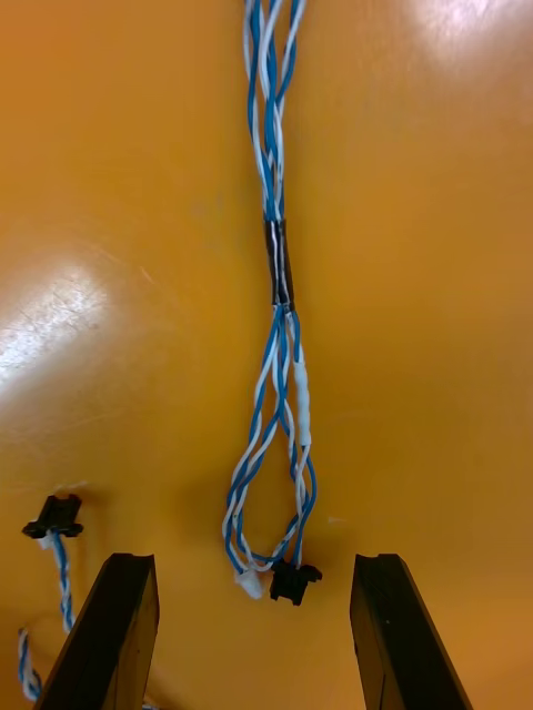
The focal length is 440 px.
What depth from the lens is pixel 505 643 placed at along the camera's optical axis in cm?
12.7

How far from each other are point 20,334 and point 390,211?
0.09 m

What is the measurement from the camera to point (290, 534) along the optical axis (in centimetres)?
11.5

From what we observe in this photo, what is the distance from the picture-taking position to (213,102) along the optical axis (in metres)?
0.09

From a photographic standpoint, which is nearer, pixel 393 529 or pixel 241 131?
pixel 241 131

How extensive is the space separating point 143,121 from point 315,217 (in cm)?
4.0

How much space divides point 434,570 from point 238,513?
0.06 metres

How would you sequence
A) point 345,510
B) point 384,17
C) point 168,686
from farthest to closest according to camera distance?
point 168,686 → point 345,510 → point 384,17

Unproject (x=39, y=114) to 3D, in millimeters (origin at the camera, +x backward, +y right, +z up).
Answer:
(-89, -45, 49)

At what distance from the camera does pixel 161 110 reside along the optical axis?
88 millimetres

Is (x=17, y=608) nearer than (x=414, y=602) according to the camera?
No

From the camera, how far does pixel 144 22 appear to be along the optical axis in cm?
8.3

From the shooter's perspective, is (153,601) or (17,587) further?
(17,587)

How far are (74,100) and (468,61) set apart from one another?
0.255 feet

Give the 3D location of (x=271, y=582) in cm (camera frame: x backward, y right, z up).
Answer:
(-12.1, 0.4, -6.3)

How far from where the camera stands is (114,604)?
0.280 feet

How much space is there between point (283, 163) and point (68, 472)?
92 mm

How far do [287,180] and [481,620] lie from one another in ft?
0.43

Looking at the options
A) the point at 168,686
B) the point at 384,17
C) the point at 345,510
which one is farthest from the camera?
the point at 168,686

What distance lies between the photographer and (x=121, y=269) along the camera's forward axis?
0.321 feet

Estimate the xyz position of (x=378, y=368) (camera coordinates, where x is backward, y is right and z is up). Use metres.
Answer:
(-0.103, 0.028, -0.003)

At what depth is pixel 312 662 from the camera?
132mm

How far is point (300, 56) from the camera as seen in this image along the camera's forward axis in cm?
8.4
